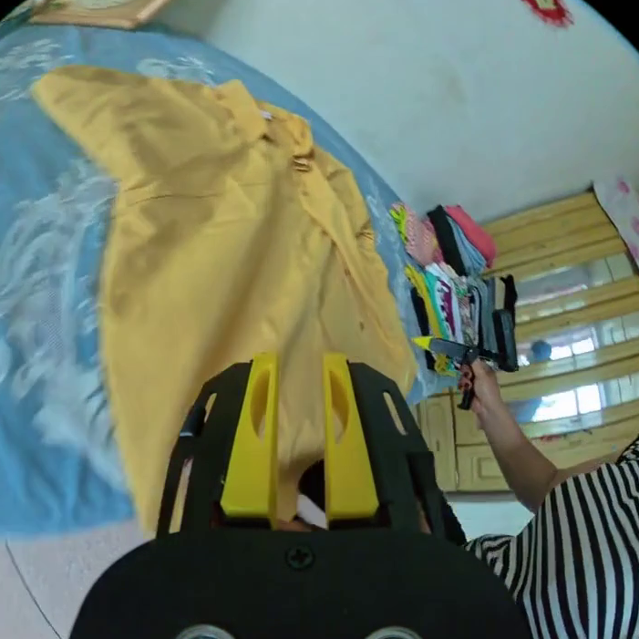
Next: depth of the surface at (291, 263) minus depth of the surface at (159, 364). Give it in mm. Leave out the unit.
165
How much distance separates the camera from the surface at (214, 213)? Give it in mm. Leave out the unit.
257
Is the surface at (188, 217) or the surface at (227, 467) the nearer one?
surface at (227, 467)
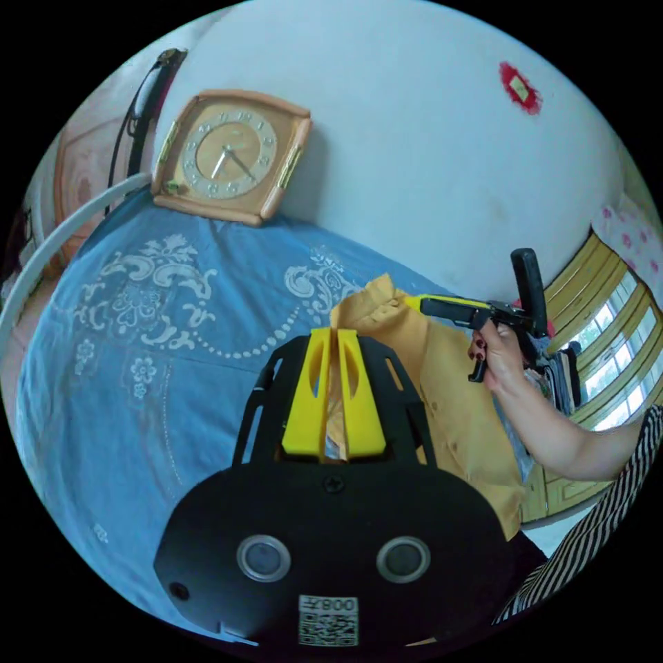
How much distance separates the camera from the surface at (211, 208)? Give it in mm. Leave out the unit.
327
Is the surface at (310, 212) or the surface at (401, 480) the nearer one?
surface at (401, 480)
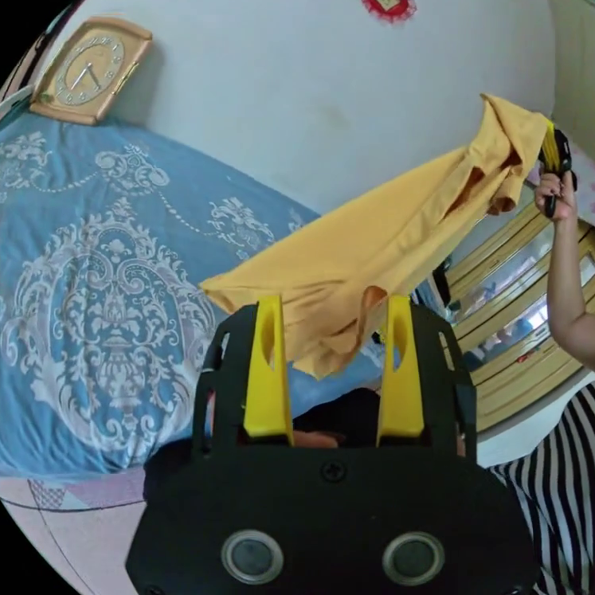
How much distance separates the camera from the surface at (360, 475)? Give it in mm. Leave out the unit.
43
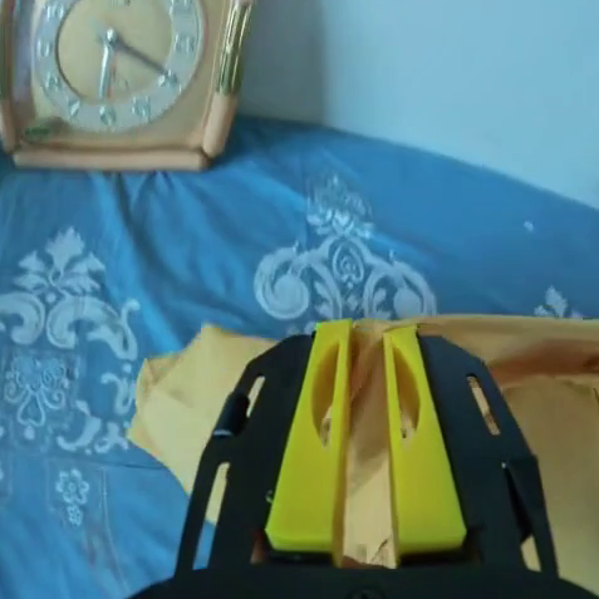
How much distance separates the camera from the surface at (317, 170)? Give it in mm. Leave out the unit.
466
